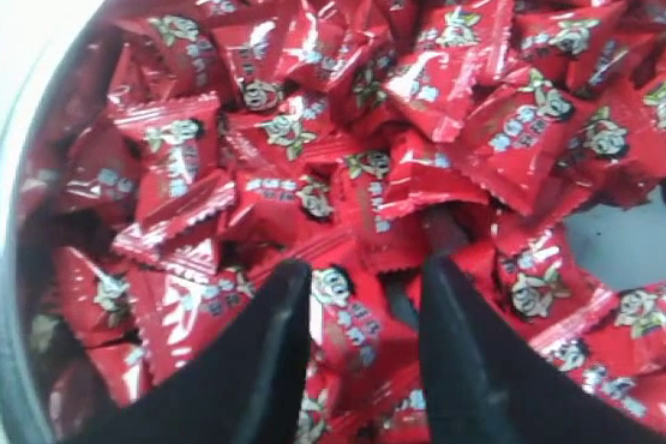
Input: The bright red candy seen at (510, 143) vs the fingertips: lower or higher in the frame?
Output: higher
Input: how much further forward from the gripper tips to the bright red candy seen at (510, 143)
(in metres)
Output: about 0.045 metres
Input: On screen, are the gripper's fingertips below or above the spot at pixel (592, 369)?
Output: above
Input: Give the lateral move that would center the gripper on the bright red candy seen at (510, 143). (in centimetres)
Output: right by 3.9 centimetres
